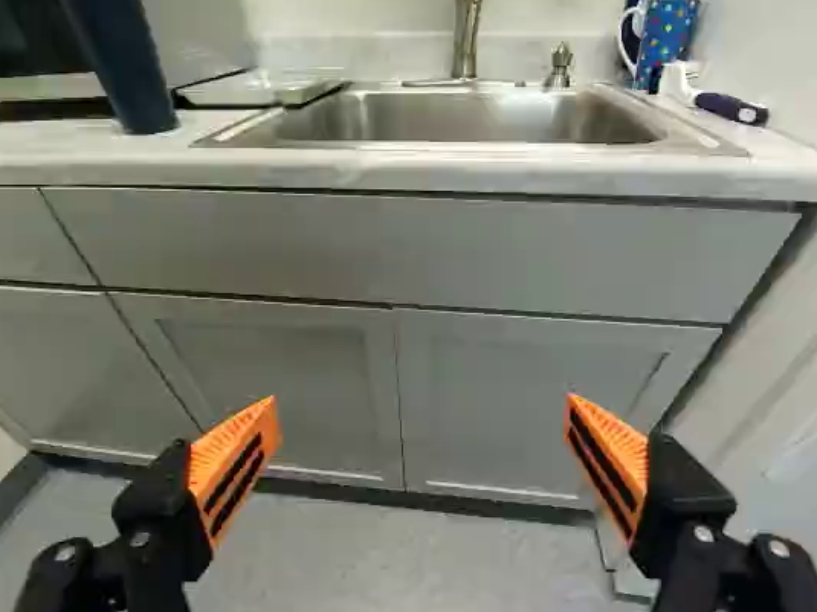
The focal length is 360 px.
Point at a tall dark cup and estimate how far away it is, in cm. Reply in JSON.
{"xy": [119, 55], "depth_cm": 40.2}
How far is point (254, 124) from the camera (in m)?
0.490
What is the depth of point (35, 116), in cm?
56.0
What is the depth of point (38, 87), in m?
0.521
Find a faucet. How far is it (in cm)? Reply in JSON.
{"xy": [471, 14], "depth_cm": 61.2}
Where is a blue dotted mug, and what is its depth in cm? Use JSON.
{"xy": [665, 34], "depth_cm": 58.3}
